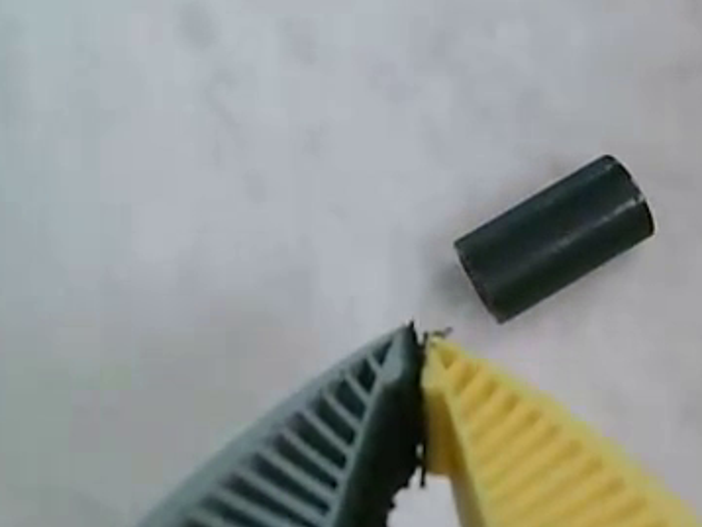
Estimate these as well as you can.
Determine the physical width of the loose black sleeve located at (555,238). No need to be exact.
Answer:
About 2 cm.
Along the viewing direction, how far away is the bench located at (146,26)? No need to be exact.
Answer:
About 20 cm.
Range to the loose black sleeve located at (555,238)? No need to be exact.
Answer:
About 17 cm.
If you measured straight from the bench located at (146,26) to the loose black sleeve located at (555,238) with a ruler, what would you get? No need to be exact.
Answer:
About 11 cm.
